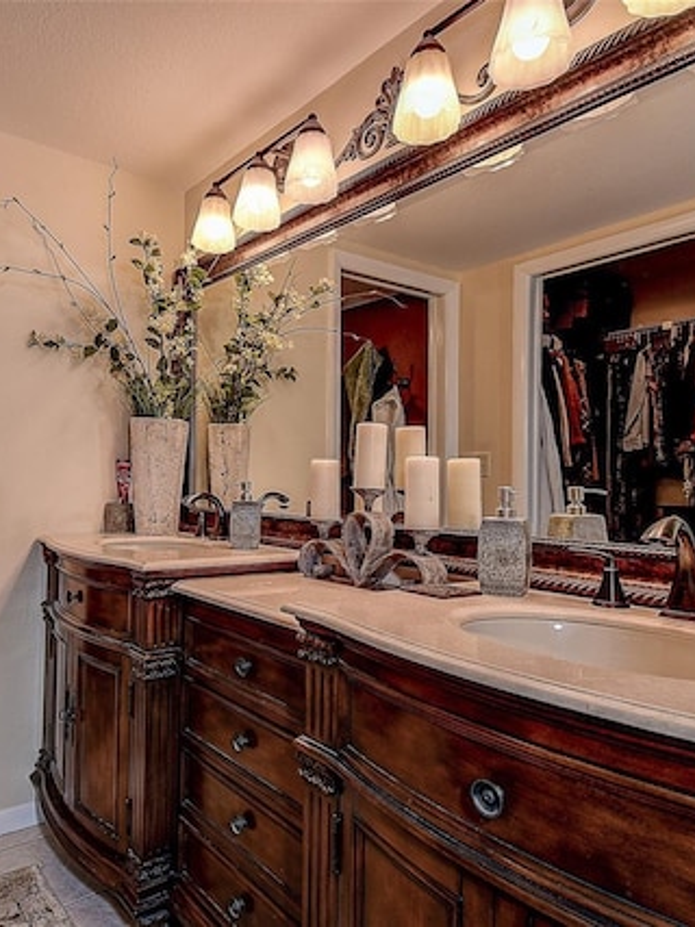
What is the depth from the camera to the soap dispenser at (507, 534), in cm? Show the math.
Edge pixels: (504, 486), (504, 596)
True size across the view: about 22.3 cm
Size in pixels = 596 - 486 = 110 px
Focal length: about 660 px
Depth = focal length * true size / size in pixels = 660 * 22.3 / 110 = 133.8 cm
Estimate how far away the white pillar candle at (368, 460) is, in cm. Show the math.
Edge pixels: (372, 421), (369, 490)
True size across the view: about 18.5 cm
Size in pixels = sqrt((372 - 369)^2 + (490 - 421)^2) = 69 px
Depth = focal length * true size / size in pixels = 660 * 18.5 / 69 = 177.0 cm
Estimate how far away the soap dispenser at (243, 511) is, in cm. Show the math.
Edge pixels: (246, 480), (242, 549)
True size across the view: about 21.9 cm
Size in pixels = sqrt((246 - 242)^2 + (549 - 480)^2) = 69 px
Depth = focal length * true size / size in pixels = 660 * 21.9 / 69 = 209.5 cm
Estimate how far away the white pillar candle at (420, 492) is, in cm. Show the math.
Edge pixels: (422, 455), (422, 531)
True size across the view: about 18.5 cm
Size in pixels = 531 - 455 = 76 px
Depth = focal length * true size / size in pixels = 660 * 18.5 / 76 = 160.7 cm
